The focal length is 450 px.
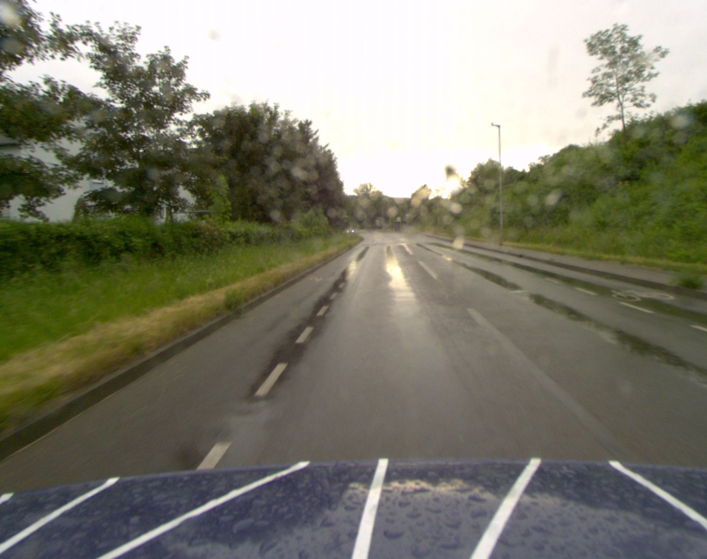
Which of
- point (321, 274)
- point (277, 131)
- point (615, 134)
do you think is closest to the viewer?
point (321, 274)

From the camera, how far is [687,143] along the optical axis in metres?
21.5

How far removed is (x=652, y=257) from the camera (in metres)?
14.0

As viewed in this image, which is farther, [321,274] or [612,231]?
[612,231]

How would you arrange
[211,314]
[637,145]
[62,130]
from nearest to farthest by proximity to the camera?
[211,314]
[62,130]
[637,145]

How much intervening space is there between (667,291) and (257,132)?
26.2m

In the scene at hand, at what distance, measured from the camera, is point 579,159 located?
29214 millimetres

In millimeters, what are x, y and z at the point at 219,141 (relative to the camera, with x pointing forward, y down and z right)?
(28824, -8881, -8495)

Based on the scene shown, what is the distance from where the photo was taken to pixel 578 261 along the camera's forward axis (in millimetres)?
16347

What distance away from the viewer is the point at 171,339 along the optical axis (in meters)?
6.35

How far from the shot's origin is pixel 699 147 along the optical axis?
19.7m

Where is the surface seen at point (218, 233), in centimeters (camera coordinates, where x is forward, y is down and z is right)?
(1891, -193, -551)

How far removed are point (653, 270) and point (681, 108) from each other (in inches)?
694

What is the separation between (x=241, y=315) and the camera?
864 centimetres

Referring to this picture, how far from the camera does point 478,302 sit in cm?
962

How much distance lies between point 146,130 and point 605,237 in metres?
18.2

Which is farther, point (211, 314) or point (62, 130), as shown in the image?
point (62, 130)

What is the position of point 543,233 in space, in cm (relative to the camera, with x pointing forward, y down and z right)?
(2547, -267, 1114)

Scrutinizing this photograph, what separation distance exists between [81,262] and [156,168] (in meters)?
5.50

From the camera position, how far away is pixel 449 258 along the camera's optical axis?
21.8 m

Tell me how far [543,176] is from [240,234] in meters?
27.0

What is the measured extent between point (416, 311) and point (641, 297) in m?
4.84
